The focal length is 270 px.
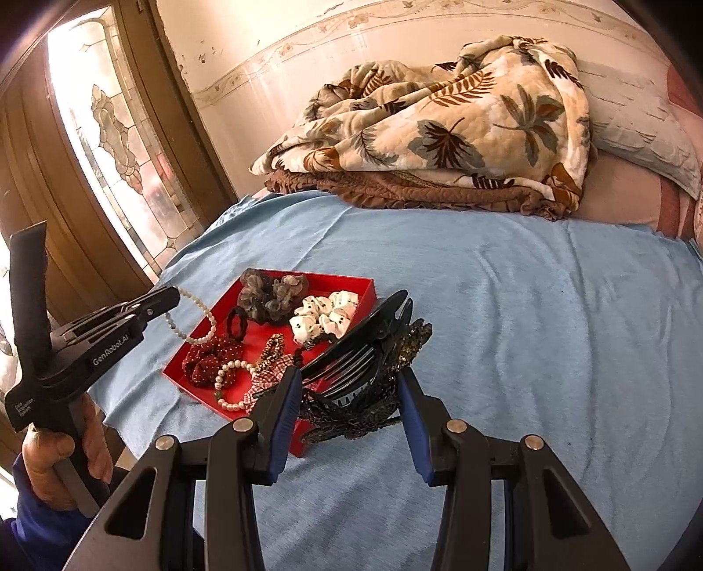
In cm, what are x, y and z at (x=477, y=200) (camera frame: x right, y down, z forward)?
(26.1, -20.8, 46.6)

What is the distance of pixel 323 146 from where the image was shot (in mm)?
609

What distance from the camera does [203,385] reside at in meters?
0.316

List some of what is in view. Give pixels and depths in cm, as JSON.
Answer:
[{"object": "dark hair clip", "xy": [356, 351], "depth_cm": 12.6}]

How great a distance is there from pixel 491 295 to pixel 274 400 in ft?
1.052

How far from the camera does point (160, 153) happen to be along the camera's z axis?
2.609 ft

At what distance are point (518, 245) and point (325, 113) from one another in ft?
2.189

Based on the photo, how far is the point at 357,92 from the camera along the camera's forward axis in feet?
2.059

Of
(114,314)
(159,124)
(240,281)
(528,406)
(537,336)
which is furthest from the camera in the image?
(159,124)

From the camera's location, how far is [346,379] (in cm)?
12.0

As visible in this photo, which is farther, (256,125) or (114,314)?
(256,125)

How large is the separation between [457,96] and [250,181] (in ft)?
3.528

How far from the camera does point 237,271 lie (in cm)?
51.7

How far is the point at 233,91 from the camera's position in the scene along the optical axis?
2.675 ft

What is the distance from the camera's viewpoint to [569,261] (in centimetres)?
31.1

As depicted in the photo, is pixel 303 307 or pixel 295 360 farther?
pixel 303 307

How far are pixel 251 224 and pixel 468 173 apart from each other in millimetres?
553

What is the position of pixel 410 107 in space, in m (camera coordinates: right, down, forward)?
(0.135, -0.420, 0.452)
